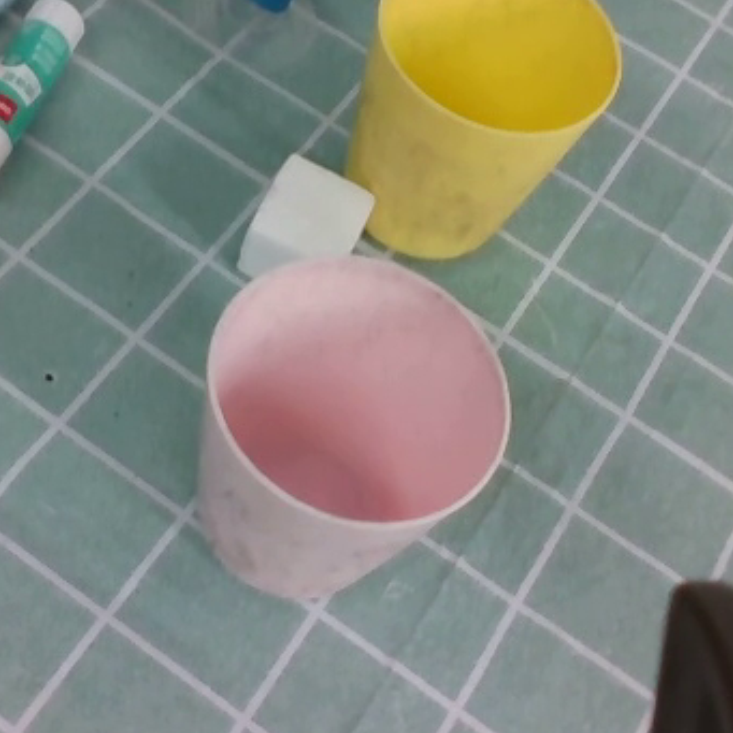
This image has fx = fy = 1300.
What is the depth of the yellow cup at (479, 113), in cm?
41.8
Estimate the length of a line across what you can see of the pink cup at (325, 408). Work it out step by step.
Real size ≈ 7.9 cm
Opposite edges: (246, 289), (413, 540)
Apparent size = √((413 − 246)² + (540 − 289)²) = 301 px
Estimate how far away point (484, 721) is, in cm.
38.8
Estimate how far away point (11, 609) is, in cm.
37.7
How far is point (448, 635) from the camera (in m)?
0.399
